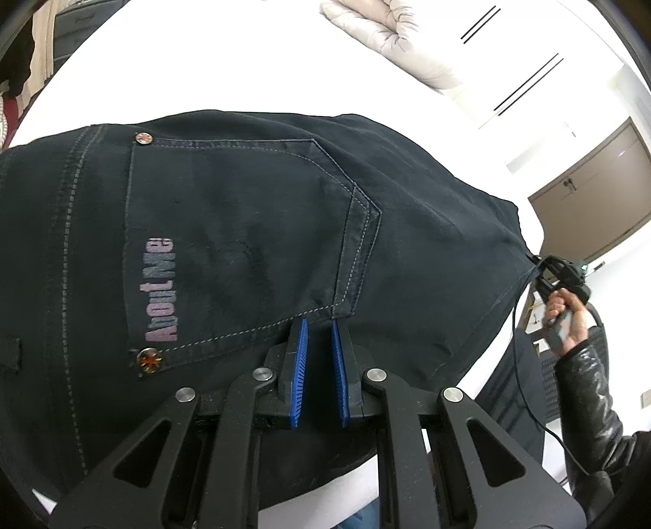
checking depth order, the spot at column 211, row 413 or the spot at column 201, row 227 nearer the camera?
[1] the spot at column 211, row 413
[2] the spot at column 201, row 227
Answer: [1] the spot at column 211, row 413
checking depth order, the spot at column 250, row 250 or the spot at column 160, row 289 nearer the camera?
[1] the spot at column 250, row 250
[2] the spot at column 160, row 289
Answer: [2] the spot at column 160, row 289
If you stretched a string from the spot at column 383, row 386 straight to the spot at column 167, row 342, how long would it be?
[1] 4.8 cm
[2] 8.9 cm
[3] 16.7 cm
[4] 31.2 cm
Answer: [2] 8.9 cm
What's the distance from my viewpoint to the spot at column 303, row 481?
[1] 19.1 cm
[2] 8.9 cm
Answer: [2] 8.9 cm
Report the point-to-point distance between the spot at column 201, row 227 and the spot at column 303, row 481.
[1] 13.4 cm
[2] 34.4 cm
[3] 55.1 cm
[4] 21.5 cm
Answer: [1] 13.4 cm
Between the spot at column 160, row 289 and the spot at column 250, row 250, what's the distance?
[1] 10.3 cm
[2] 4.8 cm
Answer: [2] 4.8 cm
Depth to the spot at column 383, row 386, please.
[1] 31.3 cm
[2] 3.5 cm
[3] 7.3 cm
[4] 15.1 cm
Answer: [3] 7.3 cm
